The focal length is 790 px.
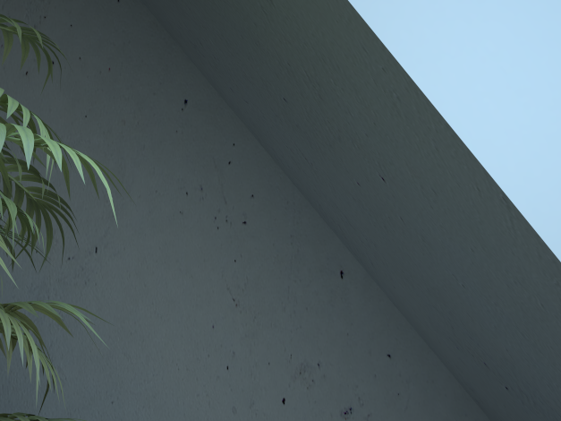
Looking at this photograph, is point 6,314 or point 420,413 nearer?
point 6,314

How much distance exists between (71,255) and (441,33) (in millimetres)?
1302

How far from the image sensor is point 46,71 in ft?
6.79

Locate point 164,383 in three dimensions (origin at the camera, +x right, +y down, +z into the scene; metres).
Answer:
(-0.30, 0.45, 2.05)

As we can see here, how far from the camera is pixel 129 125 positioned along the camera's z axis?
209 centimetres

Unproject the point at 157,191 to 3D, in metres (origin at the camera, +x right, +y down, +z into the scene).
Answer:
(-0.32, -0.05, 2.09)

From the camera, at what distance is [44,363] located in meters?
1.04

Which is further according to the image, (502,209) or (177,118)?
(177,118)

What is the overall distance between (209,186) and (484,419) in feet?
3.22

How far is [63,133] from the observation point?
6.77 feet

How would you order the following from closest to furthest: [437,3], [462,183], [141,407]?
[437,3] < [462,183] < [141,407]

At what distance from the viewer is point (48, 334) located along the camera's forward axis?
6.64 feet

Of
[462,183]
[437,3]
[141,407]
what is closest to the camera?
[437,3]

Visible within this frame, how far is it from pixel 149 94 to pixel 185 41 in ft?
0.60

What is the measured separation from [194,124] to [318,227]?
17.0 inches

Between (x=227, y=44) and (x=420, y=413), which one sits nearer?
(x=227, y=44)

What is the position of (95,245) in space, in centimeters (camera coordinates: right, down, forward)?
(-48, 9, 205)

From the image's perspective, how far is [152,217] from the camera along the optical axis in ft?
6.82

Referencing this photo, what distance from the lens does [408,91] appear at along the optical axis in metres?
1.07

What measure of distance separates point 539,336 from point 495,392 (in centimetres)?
61

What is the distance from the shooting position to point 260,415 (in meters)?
2.08

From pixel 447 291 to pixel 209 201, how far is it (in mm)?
750

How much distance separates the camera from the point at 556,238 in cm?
104
